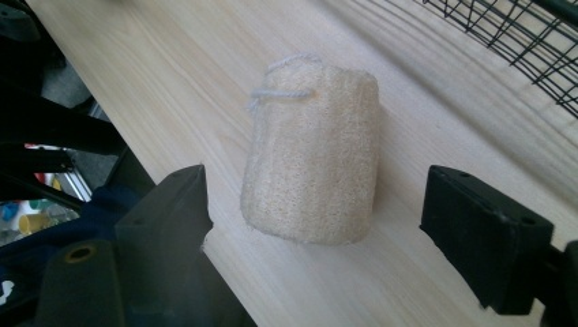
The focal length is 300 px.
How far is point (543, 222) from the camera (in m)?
0.063
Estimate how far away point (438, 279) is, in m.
0.157
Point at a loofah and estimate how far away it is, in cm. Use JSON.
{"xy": [314, 164], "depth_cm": 12.4}
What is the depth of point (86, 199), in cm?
140.2
